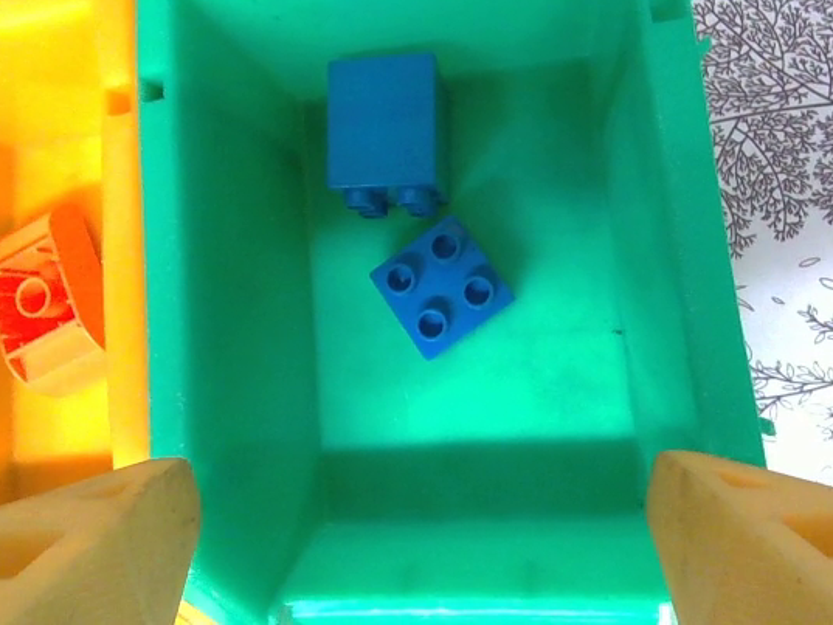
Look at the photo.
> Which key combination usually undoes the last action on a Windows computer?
Ctrl + Z
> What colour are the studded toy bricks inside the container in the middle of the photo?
Blue
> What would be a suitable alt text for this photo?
Looking down into a green bin with two toy bricks in it.
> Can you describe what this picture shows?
A gripper's two fingers reach over a green bin holding two toy bricks, with an orange container beside it and a surface with a plant pattern on the other side.
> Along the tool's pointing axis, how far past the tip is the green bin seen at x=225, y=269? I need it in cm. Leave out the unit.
6.2
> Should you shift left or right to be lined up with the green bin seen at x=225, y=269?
left
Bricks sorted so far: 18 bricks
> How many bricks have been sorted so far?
So far, 18 bricks have been sorted.
